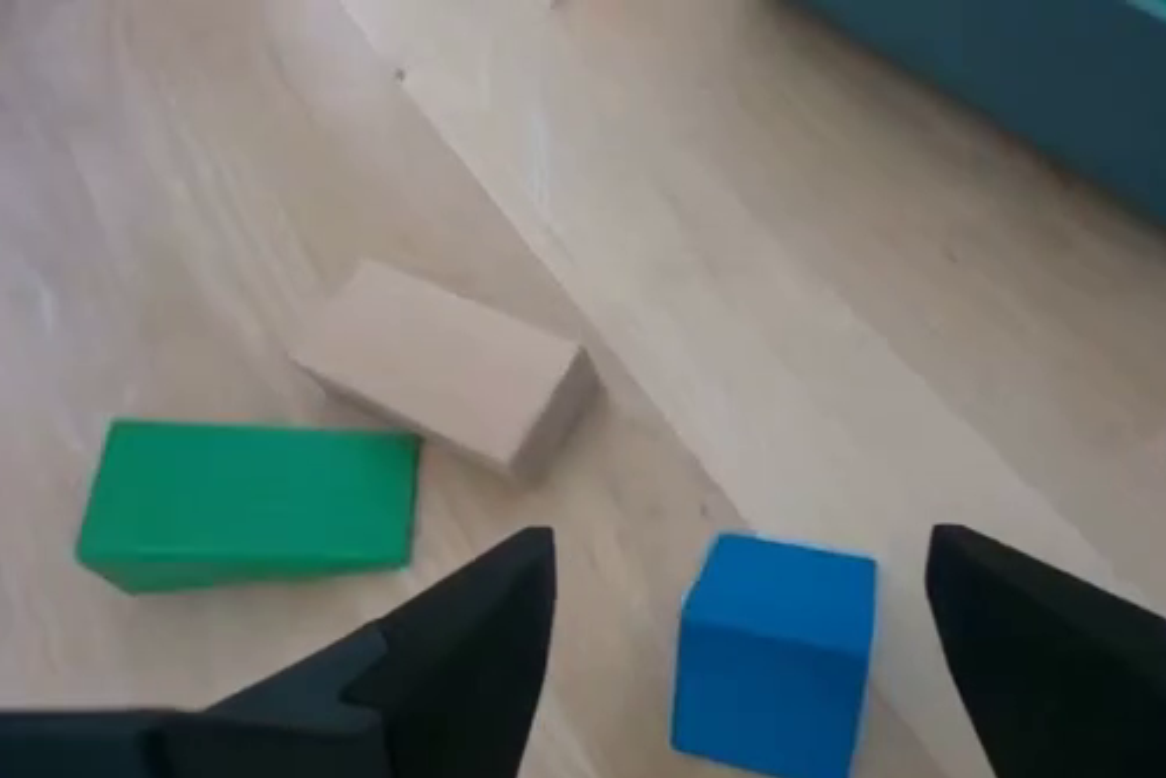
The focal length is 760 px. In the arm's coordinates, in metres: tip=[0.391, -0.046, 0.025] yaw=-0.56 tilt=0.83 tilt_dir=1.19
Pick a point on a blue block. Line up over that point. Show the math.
Blue block: pixel (780, 608)
Going straight down, the gripper lands at: (748, 576)
Error right in the image ≈ 0.005 m
Error up in the image ≈ -0.005 m
Image right, in the arm's axes = (cos(yaw), sin(yaw)) = (cos(-0.56), sin(-0.56)) = (0.847, -0.531)
Image up, in the arm's axes = (-sin(yaw), cos(yaw)) = (0.531, 0.847)
Move = error right × image right + error up × image up = 0.005 × (0.847, -0.531) + (-0.005) × (0.531, 0.847) = (0.002, -0.007) m
Target = tip + move = (0.391, -0.046) + (0.002, -0.007) = (0.393, -0.053) m
Distance to move = √(0.002² + (-0.007)²) = 0.007 m
Lined up already (within 0.02 m)? 0.007 < 0.02, so yes
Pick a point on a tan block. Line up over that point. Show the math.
Tan block: pixel (453, 366)
Going straight down, the gripper lands at: (748, 576)
Error right in the image ≈ -0.059 m
Error up in the image ≈ 0.048 m
Image right, in the arm's axes = (cos(yaw), sin(yaw)) = (cos(-0.56), sin(-0.56)) = (0.847, -0.531)
Image up, in the arm's axes = (-sin(yaw), cos(yaw)) = (0.531, 0.847)
Move = error right × image right + error up × image up = -0.059 × (0.847, -0.531) + 0.048 × (0.531, 0.847) = (-0.024, 0.072) m
Target = tip + move = (0.391, -0.046) + (-0.024, 0.072) = (0.367, 0.026) m
Distance to move = √((-0.024)² + 0.072²) = 0.076 m
Lined up already (within 0.02 m)? 0.076 ≥ 0.02, so no
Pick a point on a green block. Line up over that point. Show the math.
Green block: pixel (228, 502)
Going straight down, the gripper lands at: (748, 576)
Error right in the image ≈ -0.101 m
Error up in the image ≈ 0.019 m
Image right, in the arm's axes = (cos(yaw), sin(yaw)) = (cos(-0.56), sin(-0.56)) = (0.847, -0.531)
Image up, in the arm's axes = (-sin(yaw), cos(yaw)) = (0.531, 0.847)
Move = error right × image right + error up × image up = -0.101 × (0.847, -0.531) + 0.019 × (0.531, 0.847) = (-0.075, 0.070) m
Target = tip + move = (0.391, -0.046) + (-0.075, 0.070) = (0.316, 0.024) m
Distance to move = √((-0.075)² + 0.070²) = 0.103 m
Lined up already (within 0.02 m)? 0.103 ≥ 0.02, so no
